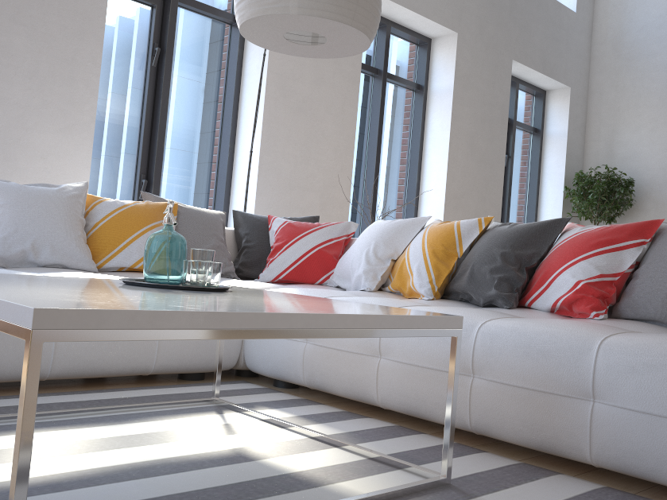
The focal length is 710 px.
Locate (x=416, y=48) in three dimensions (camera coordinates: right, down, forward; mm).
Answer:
(866, -2107, 7309)

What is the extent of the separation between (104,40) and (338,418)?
3685mm

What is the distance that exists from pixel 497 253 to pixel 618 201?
5.71 meters

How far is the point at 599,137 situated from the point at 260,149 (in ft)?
16.9

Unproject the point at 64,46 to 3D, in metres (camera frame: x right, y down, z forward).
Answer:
(-1.66, -1.26, 4.41)

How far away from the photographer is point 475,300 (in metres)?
3.01

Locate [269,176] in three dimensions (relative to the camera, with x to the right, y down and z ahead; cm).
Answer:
(-49, -57, 551)

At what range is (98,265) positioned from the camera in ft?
11.0

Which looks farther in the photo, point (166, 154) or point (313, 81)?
point (313, 81)

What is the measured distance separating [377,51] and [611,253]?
15.5 feet

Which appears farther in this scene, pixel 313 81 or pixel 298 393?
pixel 313 81

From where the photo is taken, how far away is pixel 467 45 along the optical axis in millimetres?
7143

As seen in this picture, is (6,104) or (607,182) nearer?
(6,104)

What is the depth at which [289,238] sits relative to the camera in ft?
12.9

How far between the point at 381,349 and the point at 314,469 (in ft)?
2.45

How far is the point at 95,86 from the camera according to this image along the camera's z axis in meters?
4.55

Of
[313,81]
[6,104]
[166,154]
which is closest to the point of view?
[6,104]

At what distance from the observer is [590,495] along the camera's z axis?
5.94 ft

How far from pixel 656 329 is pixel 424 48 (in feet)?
17.9

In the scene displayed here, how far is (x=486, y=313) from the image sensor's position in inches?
95.6

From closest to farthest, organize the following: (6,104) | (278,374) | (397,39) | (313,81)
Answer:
1. (278,374)
2. (6,104)
3. (313,81)
4. (397,39)

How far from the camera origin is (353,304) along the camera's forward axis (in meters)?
1.96

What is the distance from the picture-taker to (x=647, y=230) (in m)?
2.64
